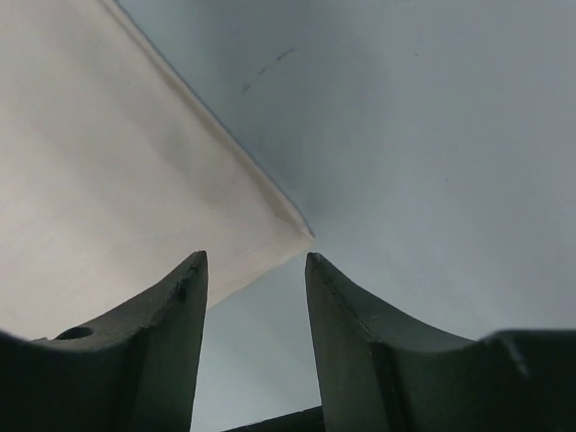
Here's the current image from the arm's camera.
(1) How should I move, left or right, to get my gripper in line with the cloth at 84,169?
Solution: Confirmed: left.
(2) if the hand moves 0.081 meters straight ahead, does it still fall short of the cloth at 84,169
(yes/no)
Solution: no
